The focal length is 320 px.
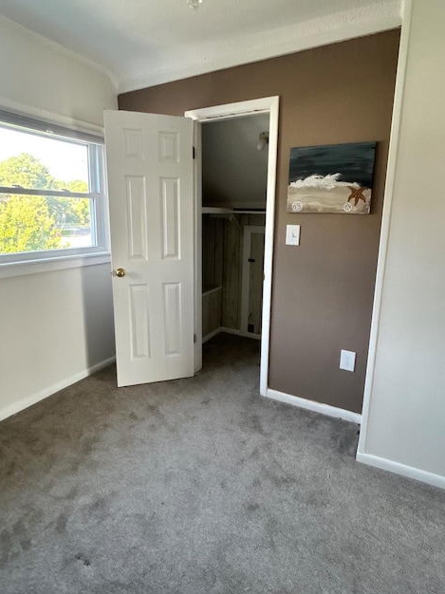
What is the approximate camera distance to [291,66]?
1877 mm

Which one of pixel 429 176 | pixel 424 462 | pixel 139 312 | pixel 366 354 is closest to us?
pixel 429 176

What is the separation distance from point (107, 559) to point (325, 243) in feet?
6.23

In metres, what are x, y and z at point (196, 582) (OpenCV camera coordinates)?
(-0.09, 1.04, 1.24)

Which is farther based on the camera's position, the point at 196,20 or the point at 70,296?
the point at 70,296

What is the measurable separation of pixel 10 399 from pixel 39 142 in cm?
177

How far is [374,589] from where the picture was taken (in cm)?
123

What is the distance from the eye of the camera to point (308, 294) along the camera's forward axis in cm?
214

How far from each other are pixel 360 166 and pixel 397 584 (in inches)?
75.2

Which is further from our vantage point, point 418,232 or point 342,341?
point 342,341

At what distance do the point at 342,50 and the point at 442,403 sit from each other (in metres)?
2.00

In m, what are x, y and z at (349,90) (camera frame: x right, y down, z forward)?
(0.75, -1.22, 1.75)

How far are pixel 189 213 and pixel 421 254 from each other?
156 centimetres

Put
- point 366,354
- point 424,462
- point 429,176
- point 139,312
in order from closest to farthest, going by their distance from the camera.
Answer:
point 429,176, point 424,462, point 366,354, point 139,312

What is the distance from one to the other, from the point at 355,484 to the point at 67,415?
1.80 metres

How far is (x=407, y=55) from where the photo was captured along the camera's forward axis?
133cm

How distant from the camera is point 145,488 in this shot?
1.64 meters

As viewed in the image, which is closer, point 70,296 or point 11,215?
point 11,215

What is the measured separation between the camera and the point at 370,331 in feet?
6.04

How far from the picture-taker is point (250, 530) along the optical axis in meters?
1.43

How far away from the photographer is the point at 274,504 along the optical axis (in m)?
1.56

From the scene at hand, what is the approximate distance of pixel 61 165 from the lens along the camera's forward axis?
2.31 m

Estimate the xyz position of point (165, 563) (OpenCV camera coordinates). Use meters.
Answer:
(-0.22, 1.02, 1.30)
